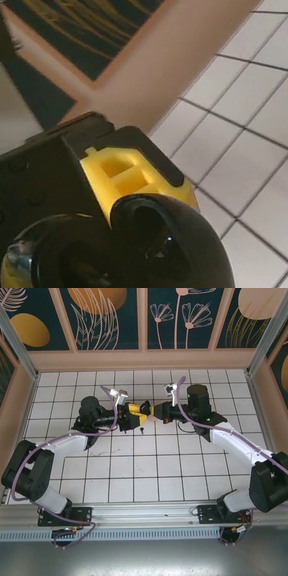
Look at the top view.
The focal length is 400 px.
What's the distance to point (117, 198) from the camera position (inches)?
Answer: 5.1
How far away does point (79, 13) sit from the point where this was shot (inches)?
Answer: 27.0
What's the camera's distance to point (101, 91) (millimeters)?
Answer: 728
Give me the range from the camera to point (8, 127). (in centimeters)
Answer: 17.1
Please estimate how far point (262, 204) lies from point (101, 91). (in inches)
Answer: 15.8
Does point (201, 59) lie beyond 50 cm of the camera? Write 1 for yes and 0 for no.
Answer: 1
